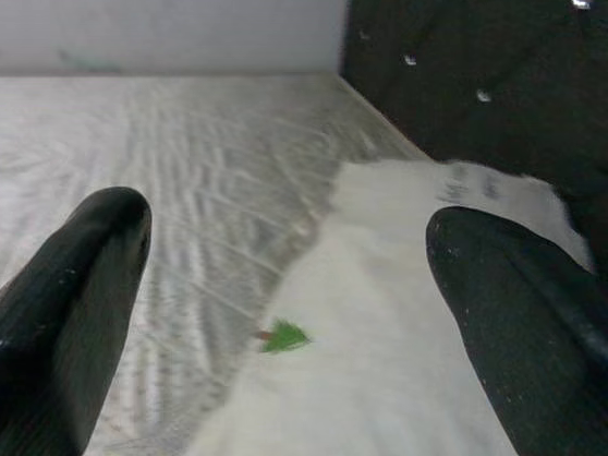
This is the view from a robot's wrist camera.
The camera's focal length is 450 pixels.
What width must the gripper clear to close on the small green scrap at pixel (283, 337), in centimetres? Around 4.0 centimetres across.
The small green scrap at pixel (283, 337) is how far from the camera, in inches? Roughly 15.3 inches from the viewpoint.
